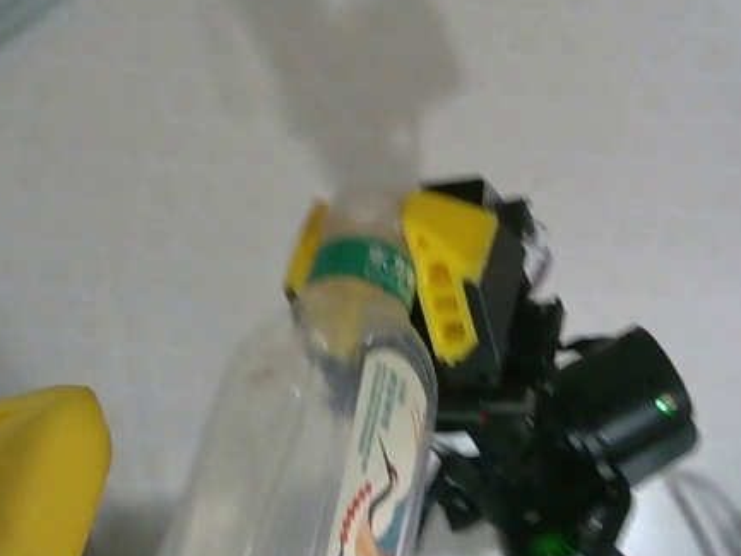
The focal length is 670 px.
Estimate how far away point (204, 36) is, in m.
0.72
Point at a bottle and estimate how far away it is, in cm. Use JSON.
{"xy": [295, 522], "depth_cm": 17.1}
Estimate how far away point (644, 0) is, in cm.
71.5
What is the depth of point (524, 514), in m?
0.34
